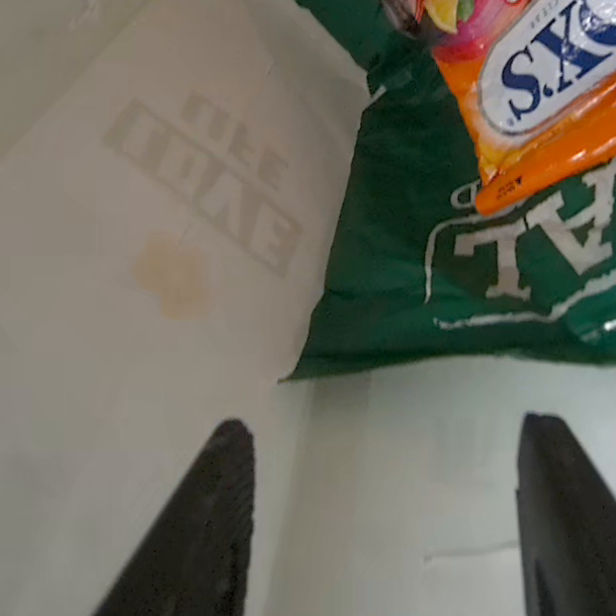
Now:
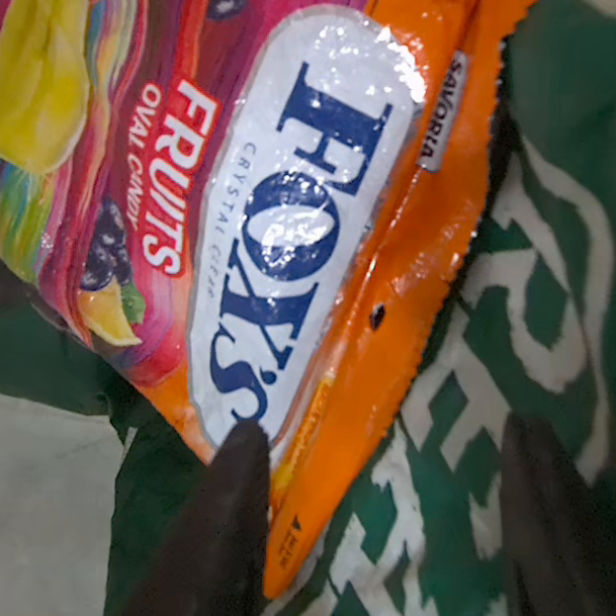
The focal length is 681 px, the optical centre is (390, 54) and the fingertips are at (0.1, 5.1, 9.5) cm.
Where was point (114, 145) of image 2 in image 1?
out of view
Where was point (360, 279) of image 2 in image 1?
out of view
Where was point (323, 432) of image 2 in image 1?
[557, 142]
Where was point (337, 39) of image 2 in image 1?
out of view
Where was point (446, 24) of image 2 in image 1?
out of view
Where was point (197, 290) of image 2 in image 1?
[522, 19]
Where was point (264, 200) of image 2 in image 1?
out of view
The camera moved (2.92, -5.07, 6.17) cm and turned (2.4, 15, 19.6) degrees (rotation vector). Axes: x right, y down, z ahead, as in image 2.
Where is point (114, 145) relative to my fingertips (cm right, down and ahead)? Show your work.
Same point in image 1: out of view, so can't triangulate
Depth: about 15.7 cm
Right of the camera: about -6.3 cm
Down from the camera: about 1.9 cm
From the fingertips = (right, down, depth) - fingertips = (-6.3, 1.9, 15.7) - (0.1, 5.1, 9.5) = (-6.4, -3.2, 6.2) cm
Between the fingers? no
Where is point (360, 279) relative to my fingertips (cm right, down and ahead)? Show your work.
Same point in image 1: out of view, so can't triangulate
Depth: about 13.7 cm
Right of the camera: about -0.6 cm
Down from the camera: about 4.2 cm
From the fingertips = (right, down, depth) - fingertips = (-0.6, 4.2, 13.7) - (0.1, 5.1, 9.5) = (-0.7, -0.9, 4.2) cm
Between the fingers? no
